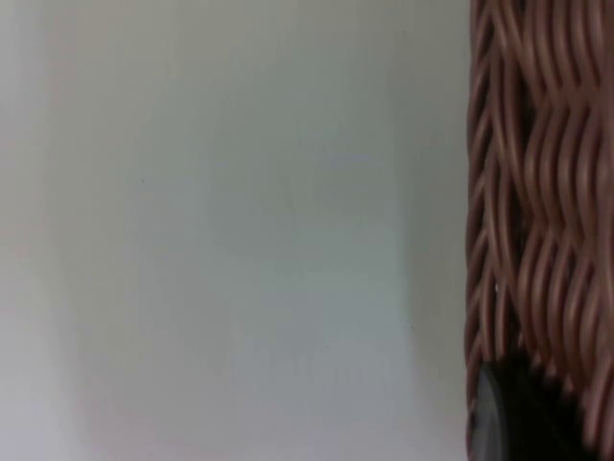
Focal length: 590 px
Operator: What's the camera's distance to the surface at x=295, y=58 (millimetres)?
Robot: 236 millimetres
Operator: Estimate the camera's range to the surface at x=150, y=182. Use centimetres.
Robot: 21.8 centimetres
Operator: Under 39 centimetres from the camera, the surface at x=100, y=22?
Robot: Yep
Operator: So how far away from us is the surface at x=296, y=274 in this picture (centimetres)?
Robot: 24.3 centimetres
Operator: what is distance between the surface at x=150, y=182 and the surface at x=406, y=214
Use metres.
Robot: 0.111 metres
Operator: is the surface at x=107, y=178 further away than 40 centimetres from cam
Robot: Nope
